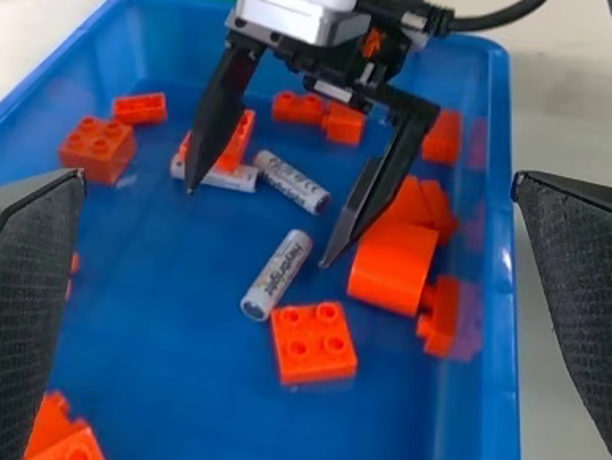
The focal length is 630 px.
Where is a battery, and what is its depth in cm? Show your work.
Pixel: (292, 253)
Edges: (249, 316), (304, 234)
Apparent size = sqrt((304 - 249)**2 + (316 - 234)**2) = 99 px
Real size ~ 4.5 cm
Depth = focal length * real size / apparent size = 630 * 4.5 / 99 = 28.6 cm
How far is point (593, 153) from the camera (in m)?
0.359
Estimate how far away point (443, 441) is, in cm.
21.1
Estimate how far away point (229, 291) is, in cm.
27.5
